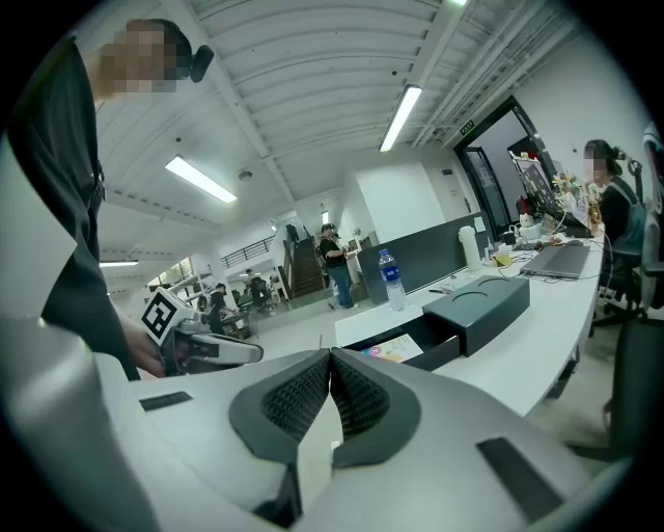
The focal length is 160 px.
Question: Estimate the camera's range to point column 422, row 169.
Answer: 2.65 m from the camera.

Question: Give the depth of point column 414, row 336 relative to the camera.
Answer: That's 0.34 m.

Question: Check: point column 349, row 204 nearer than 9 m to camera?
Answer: yep

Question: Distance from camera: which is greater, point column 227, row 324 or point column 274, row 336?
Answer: Point column 274, row 336, it's more distant.

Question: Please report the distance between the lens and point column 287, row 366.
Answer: Close to 0.08 m.

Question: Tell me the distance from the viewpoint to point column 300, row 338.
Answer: Roughly 2.55 m from the viewpoint.

